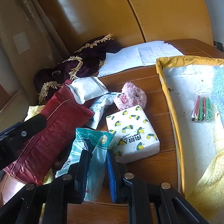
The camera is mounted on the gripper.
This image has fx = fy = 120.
Work out how far the spot at pixel x=167, y=64 is from the camera's viewpoint. Reply in plain English. Answer: About 21.5 cm from the camera.
Work out how far the white soft pack at pixel x=87, y=89 is from the camera's viewpoint. Reply in plain English. Answer: About 23.9 cm from the camera.
Work out how far the red pouch at pixel x=51, y=132 is from the camera's viewpoint. Reply in plain English. Answer: About 17.0 cm from the camera.
Work out how far the teal plastic packet at pixel x=93, y=147 is from the camera's viewpoint. Reply in plain English. Answer: About 11.8 cm from the camera.
Work out how far the yellow-rimmed box at pixel x=168, y=104 is from the camera's viewpoint. Reply in plain English. Answer: About 12.8 cm from the camera.
Work out how far the spot at pixel x=73, y=71 is from the camera's viewpoint. Reply in plain English. Answer: About 41.0 cm from the camera.
The lemon-print tissue pack at pixel x=133, y=132 — depth? Reply in plain English. Answer: I'd say 14.4 cm.
